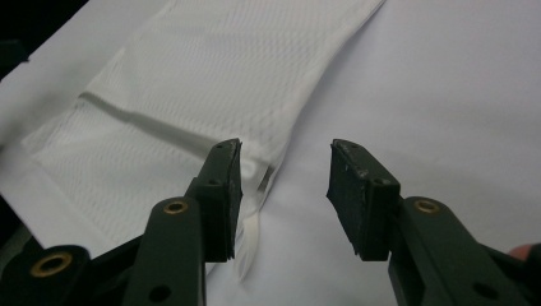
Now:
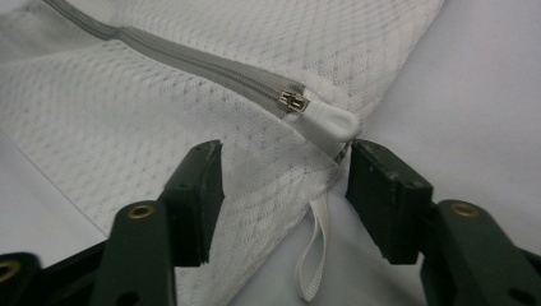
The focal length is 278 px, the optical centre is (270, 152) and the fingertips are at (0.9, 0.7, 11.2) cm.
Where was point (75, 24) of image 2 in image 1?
[105, 114]
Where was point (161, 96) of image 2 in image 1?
[158, 164]
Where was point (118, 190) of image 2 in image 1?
[135, 227]
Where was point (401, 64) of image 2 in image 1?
[303, 104]
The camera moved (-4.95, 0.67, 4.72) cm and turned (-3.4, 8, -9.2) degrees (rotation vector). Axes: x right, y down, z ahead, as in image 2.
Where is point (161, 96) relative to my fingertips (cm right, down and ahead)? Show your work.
Match in image 1: (158, 164)
Lens distortion: small
Corrected for the turn = (158, 164) rotated by (3.4, -8, 9.2) degrees = (111, 125)
Disparity in x = 111 - 161 = -50 px
Pixels from centre = 111 - 270 = -159 px
Depth = (focal length × move right - pixels from centre × move ahead) / disparity = (278 × (-4.95) - (-159) × 4.72) / (-50) = (-1376.1 - (-750.48)) / (-50) = -625.62 / (-50) = 12.5 cm
Right of the camera = (x - centre x) × depth / focal length = (161 - 270) × 12.5 / 278 = -4.9 cm
Down from the camera = (y - centre y) × depth / focal length = (96 - 152) × 12.5 / 278 = -2.5 cm
From the fingertips = (right, down, depth) - fingertips = (-4.9, -2.5, 12.5) - (0.9, 0.7, 11.2) = (-5.8, -3.2, 1.3) cm
Between the fingers? no
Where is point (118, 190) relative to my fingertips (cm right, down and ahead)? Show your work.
Match in image 1: (135, 227)
Lens distortion: small
Corrected for the turn = (135, 227) rotated by (3.4, -8, 9.2) degrees = (75, 188)
Disparity in x = 75 - 118 = -43 px
Pixels from centre = 75 - 270 = -195 px
Depth = (focal length × move right - pixels from centre × move ahead) / disparity = (278 × (-4.95) - (-195) × 4.72) / (-43) = (-1376.1 - (-920.4)) / (-43) = -455.7 / (-43) = 10.6 cm
Right of the camera = (x - centre x) × depth / focal length = (118 - 270) × 10.6 / 278 = -5.8 cm
Down from the camera = (y - centre y) × depth / focal length = (190 - 152) × 10.6 / 278 = 1.4 cm
From the fingertips = (right, down, depth) - fingertips = (-5.8, 1.4, 10.6) - (0.9, 0.7, 11.2) = (-6.7, 0.7, -0.6) cm
Between the fingers? no
